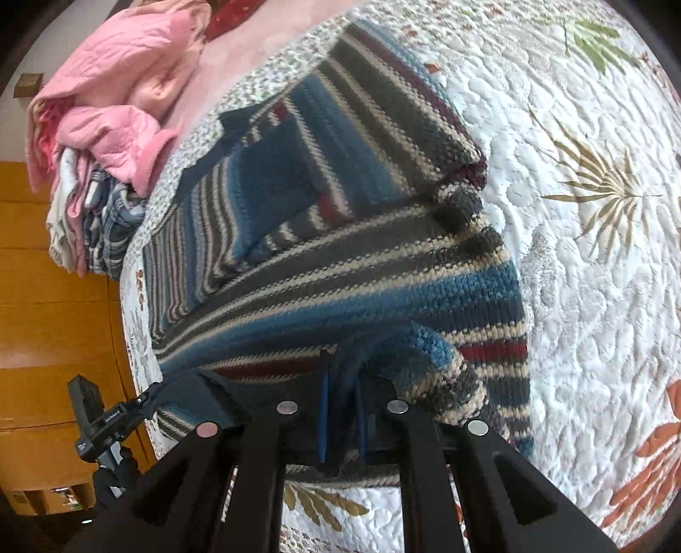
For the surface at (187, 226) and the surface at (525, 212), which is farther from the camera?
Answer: The surface at (187, 226)
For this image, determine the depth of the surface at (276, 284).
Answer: 21.6 centimeters
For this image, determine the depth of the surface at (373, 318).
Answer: 17.1 centimeters
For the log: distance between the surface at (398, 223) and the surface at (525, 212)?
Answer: 8.3 centimeters
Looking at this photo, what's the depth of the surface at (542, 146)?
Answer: 11.1 centimeters
